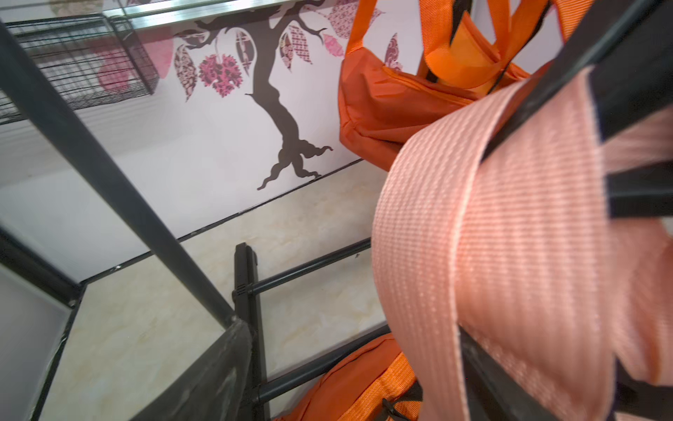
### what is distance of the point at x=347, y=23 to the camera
609 millimetres

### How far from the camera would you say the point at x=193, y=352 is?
383 millimetres

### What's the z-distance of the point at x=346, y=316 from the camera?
398 millimetres

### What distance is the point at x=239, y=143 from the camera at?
599 millimetres

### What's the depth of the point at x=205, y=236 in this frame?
587 millimetres

